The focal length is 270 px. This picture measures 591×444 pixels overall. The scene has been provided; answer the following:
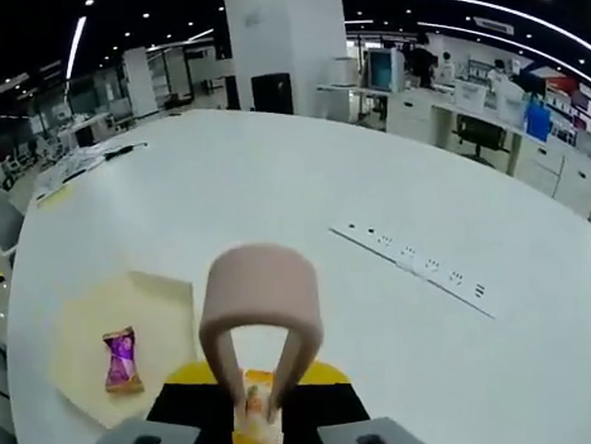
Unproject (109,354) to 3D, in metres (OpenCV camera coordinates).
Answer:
(-0.219, 0.157, 0.232)

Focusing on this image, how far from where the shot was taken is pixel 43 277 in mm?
339

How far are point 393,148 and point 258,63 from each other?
8.766 ft

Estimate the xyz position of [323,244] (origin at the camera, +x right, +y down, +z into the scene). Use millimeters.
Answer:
(43, 34, 403)

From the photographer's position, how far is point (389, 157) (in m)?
0.698

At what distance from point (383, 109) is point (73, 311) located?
4.164 m

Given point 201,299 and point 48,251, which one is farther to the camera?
point 48,251

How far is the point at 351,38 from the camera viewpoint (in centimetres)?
543.3

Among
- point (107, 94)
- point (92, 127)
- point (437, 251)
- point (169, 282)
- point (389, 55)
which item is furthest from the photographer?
point (107, 94)

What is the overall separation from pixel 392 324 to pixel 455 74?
6.392m

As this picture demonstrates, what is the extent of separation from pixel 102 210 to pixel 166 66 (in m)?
6.609

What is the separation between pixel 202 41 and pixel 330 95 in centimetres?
455.5

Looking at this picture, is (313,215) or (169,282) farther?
(313,215)

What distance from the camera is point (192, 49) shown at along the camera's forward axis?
521.0 cm

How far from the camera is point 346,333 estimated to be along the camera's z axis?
27.4cm

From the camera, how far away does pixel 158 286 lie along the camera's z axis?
30.5 centimetres

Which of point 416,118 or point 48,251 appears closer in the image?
point 48,251

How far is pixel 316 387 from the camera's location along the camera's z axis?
7.9 cm

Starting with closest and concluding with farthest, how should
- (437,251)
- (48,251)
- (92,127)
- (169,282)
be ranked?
(169,282) → (437,251) → (48,251) → (92,127)

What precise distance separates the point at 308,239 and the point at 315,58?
292.2 cm

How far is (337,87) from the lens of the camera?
7.579ft

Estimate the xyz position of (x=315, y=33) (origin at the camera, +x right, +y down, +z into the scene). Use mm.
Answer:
(299, -2150, 2500)

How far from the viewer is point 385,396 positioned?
20.8 centimetres
